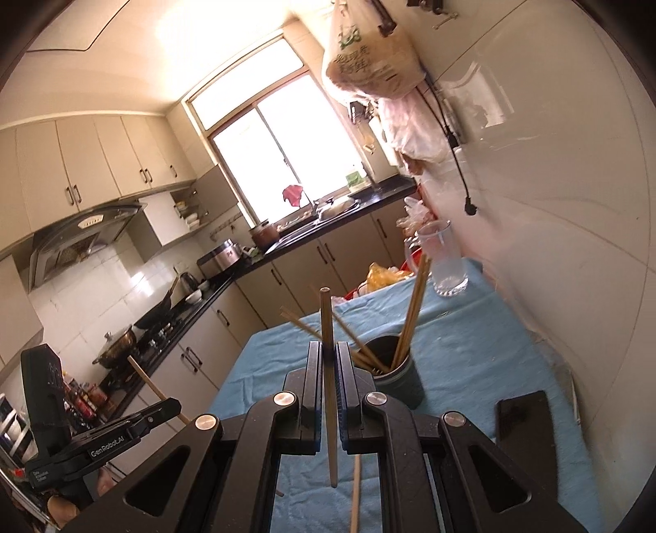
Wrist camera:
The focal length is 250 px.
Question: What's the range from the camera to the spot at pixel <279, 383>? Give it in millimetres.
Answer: 533 millimetres

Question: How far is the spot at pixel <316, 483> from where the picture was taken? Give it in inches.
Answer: 10.8 inches

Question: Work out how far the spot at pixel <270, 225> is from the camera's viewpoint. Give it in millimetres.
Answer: 2015 millimetres

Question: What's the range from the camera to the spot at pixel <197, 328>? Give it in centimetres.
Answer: 133.6 centimetres

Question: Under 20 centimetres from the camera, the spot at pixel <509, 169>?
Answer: Nope

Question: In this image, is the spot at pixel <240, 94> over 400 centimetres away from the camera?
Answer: Nope

